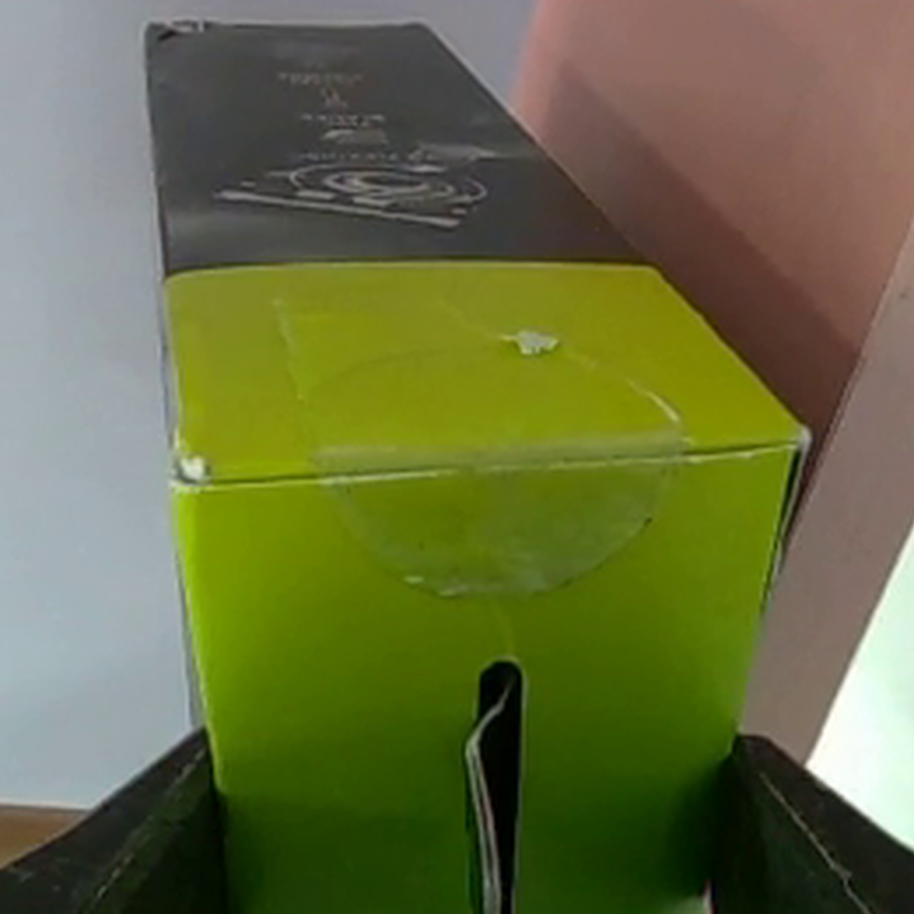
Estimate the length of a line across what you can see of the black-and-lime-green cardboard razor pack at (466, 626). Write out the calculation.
Real size ≈ 4.7 cm
Opposite edges: (194, 643), (756, 608)
Size in pixels = √((756 - 194)² + (643 - 608)²) = 563 px
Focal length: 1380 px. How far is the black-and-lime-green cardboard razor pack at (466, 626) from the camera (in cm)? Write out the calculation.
Depth = focal length · real size / size in pixels = 1380 · 4.7 / 563 = 11.5 cm
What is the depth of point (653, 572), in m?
0.115
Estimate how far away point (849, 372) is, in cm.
14.8
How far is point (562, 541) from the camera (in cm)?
11.2
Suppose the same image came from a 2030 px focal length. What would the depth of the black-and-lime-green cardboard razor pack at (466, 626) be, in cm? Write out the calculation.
Depth = focal length · real size / size in pixels = 2030 · 4.7 / 563 = 16.9 cm
